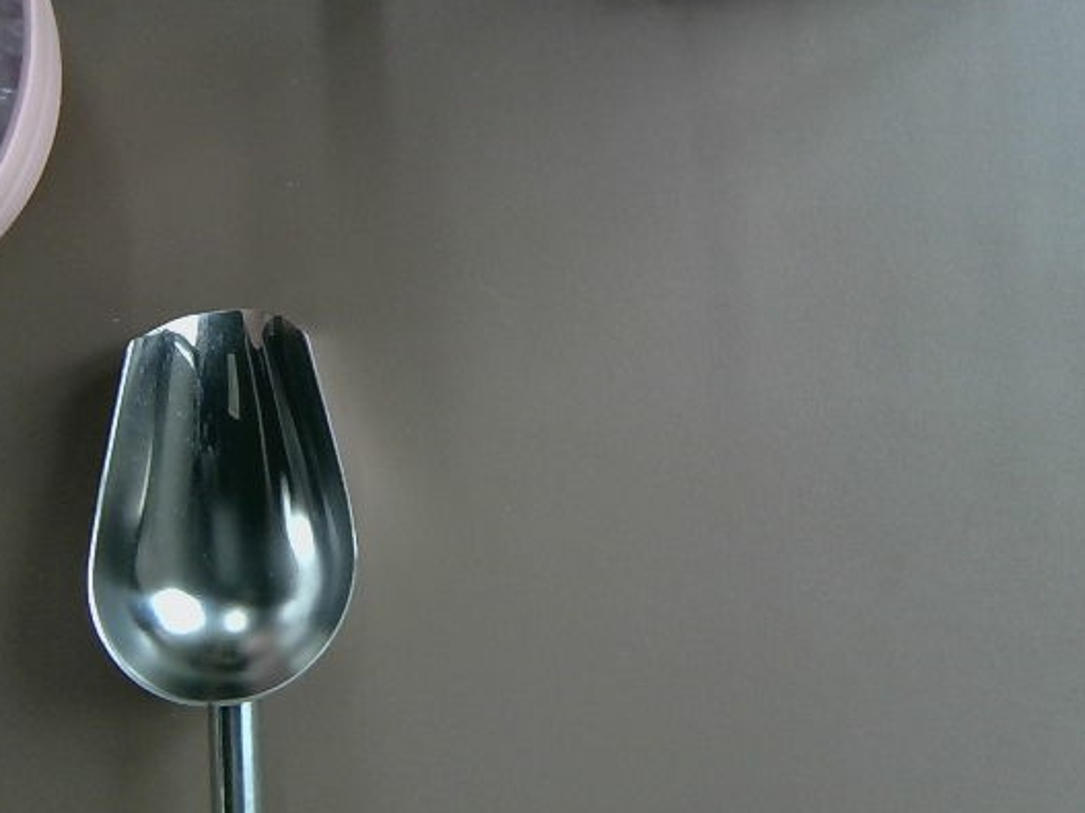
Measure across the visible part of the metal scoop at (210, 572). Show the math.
Physical size ≈ 9.9 cm
Edges: (87, 572), (355, 572)
Apparent size = 355 − 87 = 268 px
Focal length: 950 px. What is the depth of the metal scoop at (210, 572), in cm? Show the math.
Depth = focal length × physical size ÷ apparent size = 950 × 9.9 ÷ 268 = 35.1 cm
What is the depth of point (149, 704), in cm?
38.5
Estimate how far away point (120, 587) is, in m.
0.353
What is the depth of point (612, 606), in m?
0.393
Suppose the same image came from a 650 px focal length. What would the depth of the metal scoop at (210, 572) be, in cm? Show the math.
Depth = focal length × physical size ÷ apparent size = 650 × 9.9 ÷ 268 = 24.0 cm
